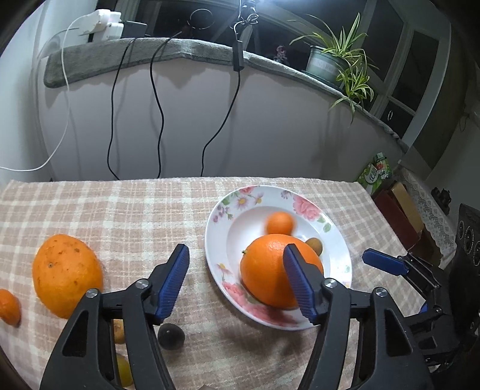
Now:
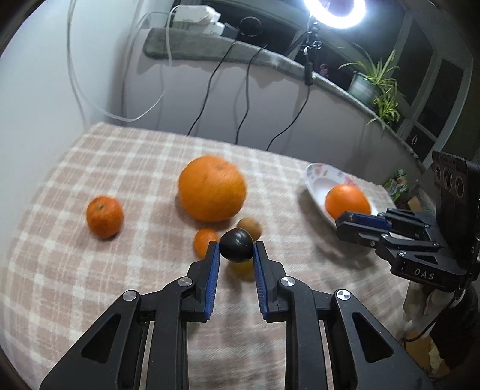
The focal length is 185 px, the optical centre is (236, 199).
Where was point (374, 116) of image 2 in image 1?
[340, 96]
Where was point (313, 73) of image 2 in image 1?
[246, 53]
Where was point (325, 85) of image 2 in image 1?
[267, 66]
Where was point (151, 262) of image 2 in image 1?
[43, 352]
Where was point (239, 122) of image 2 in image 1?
[158, 136]
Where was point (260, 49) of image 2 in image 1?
[167, 40]
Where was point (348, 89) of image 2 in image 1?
[305, 68]
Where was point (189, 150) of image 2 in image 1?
[72, 206]
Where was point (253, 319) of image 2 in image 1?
out of view
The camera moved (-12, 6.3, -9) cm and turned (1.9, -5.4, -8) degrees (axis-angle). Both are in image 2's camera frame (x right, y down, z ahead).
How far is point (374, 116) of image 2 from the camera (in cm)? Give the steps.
Same point in image 1: (340, 96)
Lens distortion: too large to triangulate
Depth ≈ 47.6 cm
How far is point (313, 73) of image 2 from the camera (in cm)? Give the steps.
Same point in image 1: (246, 53)
Lens distortion: too large to triangulate
Depth ≈ 37.8 cm
